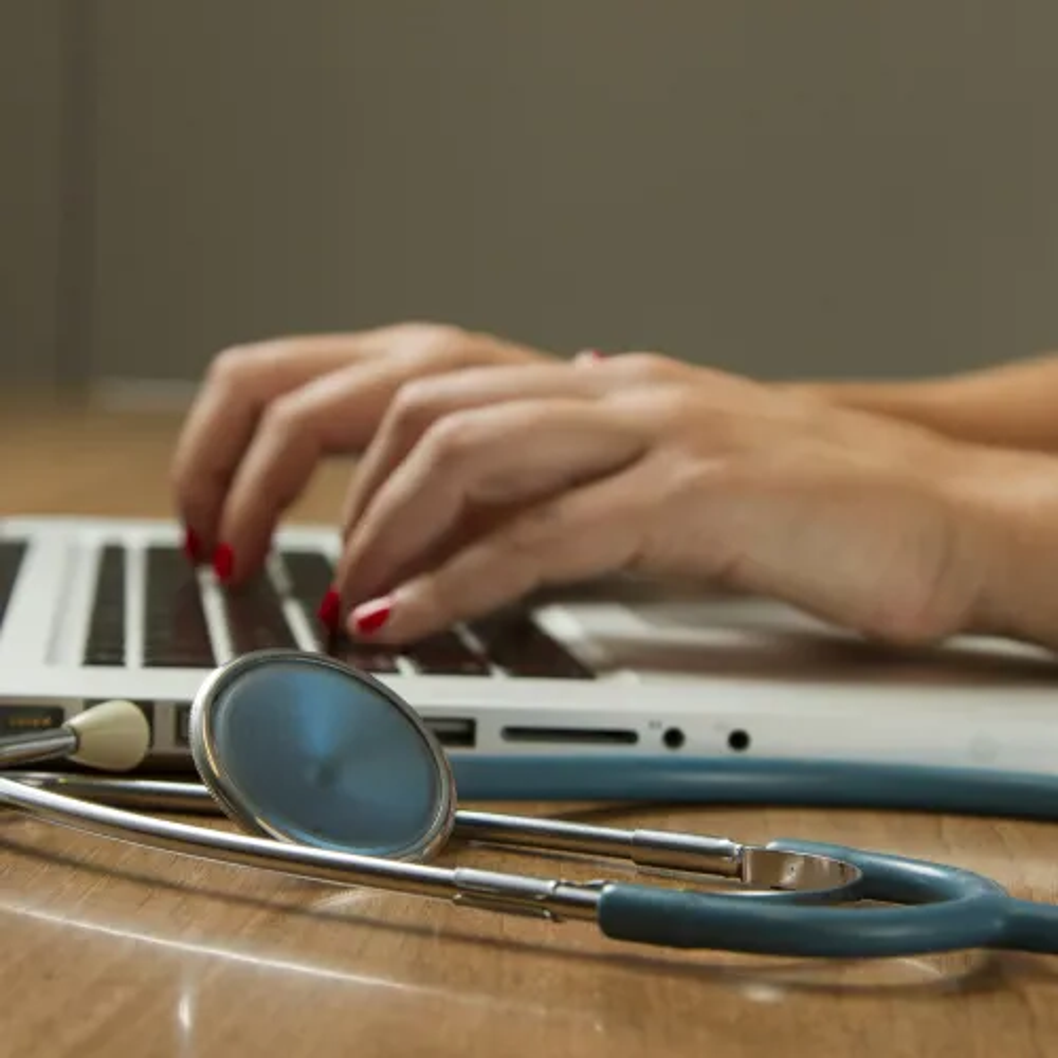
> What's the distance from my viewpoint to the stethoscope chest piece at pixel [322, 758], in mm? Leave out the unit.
499
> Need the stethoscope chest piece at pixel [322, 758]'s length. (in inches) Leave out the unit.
1.8
